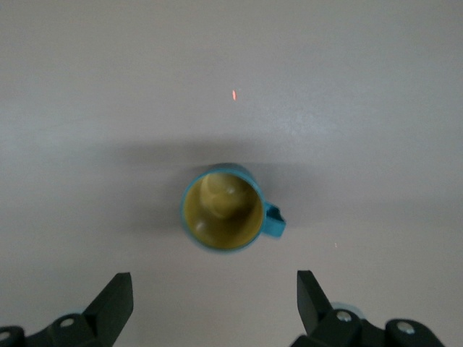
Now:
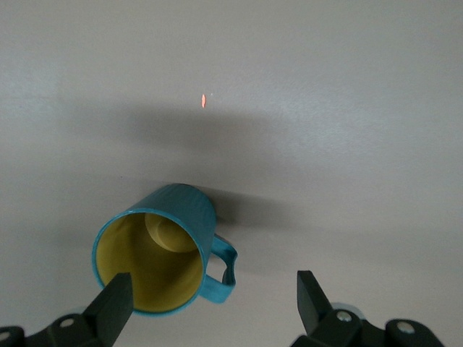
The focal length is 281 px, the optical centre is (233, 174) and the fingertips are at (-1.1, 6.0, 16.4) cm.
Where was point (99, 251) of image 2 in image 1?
[184, 212]
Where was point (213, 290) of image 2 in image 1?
[273, 230]
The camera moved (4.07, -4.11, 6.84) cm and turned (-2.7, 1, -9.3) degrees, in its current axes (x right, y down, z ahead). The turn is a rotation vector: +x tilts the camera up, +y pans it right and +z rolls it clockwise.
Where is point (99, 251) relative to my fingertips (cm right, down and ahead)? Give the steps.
In image 1: (184, 212)
Lens distortion: small
Without the rotation = (184, 212) rotated by (2.7, -1, 9.3) degrees = (175, 190)
Shift in x = 175 - 99 = 76 px
Pixels from centre = 175 - 233 = -58 px
Depth = (focal length * move right - pixels from centre * move ahead) / shift = (281 * 4.07 - (-58) * 6.84) / 76 = (1143.67 - (-396.72)) / 76 = 1540.39 / 76 = 20.3 cm
Right of the camera = (x - centre x) * depth / focal length = (99 - 233) * 20.3 / 281 = -9.7 cm
Down from the camera = (y - centre y) * depth / focal length = (251 - 174) * 20.3 / 281 = 5.6 cm
From the fingertips = (right, down, depth) - fingertips = (-9.7, 5.6, 20.3) - (-1.1, 6.0, 16.4) = (-8.6, -0.4, 3.9) cm
Would closing now pinch that exact spot? no
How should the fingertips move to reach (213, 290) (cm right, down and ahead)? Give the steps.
In image 1: (273, 230)
Lens distortion: small
Without the rotation = (273, 230) rotated by (2.7, -1, 9.3) degrees = (259, 222)
Shift in y = 222 - 290 = -68 px
Pixels from centre = 222 - 174 = 48 px
Depth = (focal length * move down - pixels from centre * move ahead) / shift = (281 * (-4.11) - 48 * 6.84) / (-68) = (-1154.91 - 328.32) / (-68) = -1483.23 / (-68) = 21.8 cm
Right of the camera = (x - centre x) * depth / focal length = (213 - 233) * 21.8 / 281 = -1.6 cm
Down from the camera = (y - centre y) * depth / focal length = (290 - 174) * 21.8 / 281 = 9.0 cm
From the fingertips = (right, down, depth) - fingertips = (-1.6, 9.0, 21.8) - (-1.1, 6.0, 16.4) = (-0.5, 3.0, 5.4) cm
Would closing now pinch that exact spot? no
